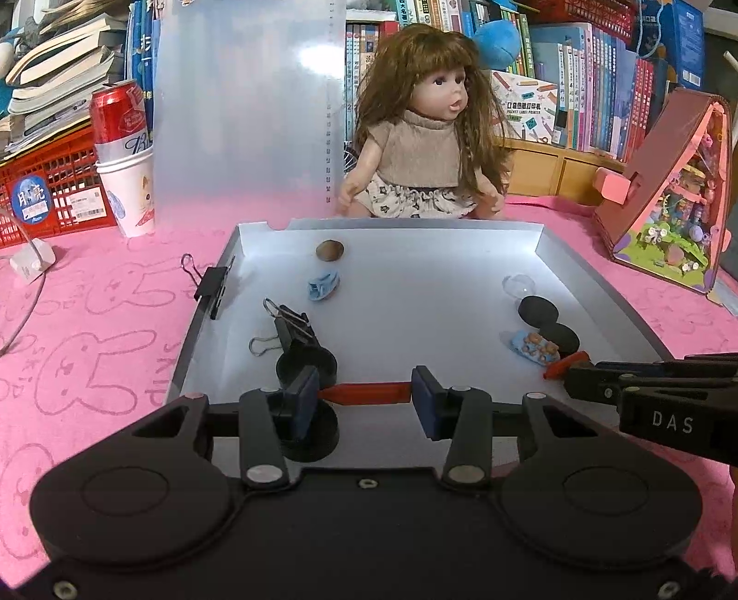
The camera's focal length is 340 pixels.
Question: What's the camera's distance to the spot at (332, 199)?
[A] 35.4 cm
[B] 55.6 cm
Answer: A

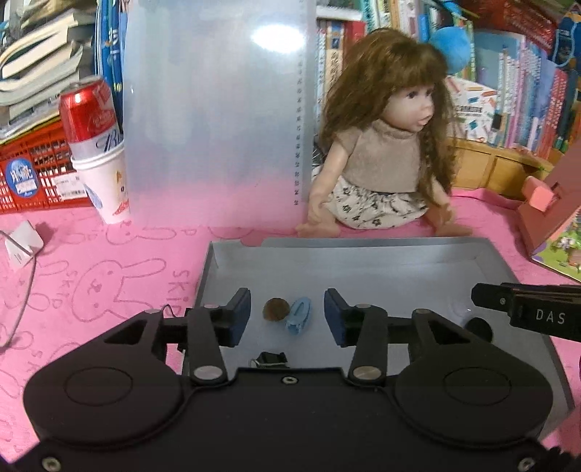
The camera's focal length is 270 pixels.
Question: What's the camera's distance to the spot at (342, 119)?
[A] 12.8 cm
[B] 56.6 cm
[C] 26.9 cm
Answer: C

